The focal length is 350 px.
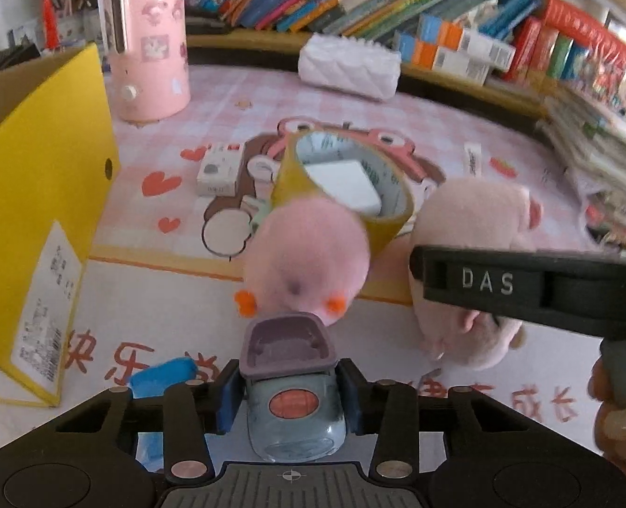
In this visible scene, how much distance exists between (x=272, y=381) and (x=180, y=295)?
105mm

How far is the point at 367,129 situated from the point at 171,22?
0.23m

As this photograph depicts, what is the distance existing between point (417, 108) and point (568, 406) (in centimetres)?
38.2

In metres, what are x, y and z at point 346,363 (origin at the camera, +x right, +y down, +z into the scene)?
(0.012, 0.040, 0.124)

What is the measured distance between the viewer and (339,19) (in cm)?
46.2

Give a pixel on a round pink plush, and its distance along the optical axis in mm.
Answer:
(305, 259), 133 mm

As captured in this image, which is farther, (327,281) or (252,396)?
(327,281)

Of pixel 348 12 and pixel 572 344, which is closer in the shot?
pixel 572 344

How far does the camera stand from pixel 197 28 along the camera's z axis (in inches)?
17.28

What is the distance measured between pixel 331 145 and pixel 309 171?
0.121 ft

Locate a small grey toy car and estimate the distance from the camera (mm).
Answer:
(291, 409), 107 mm

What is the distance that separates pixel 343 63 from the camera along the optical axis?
37.0 cm

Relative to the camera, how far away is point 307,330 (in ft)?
0.45

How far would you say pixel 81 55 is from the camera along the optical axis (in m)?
0.17

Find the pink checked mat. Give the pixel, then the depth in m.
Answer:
[455,114], 0.435 m

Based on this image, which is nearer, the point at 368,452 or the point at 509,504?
the point at 509,504

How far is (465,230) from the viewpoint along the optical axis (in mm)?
165

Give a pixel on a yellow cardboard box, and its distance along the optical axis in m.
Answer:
(11, 221), 0.109 m

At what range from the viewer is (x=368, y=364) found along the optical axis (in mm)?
181

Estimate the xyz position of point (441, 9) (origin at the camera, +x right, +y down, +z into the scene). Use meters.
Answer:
(0.200, -0.376, 0.412)

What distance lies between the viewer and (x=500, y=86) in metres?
0.45
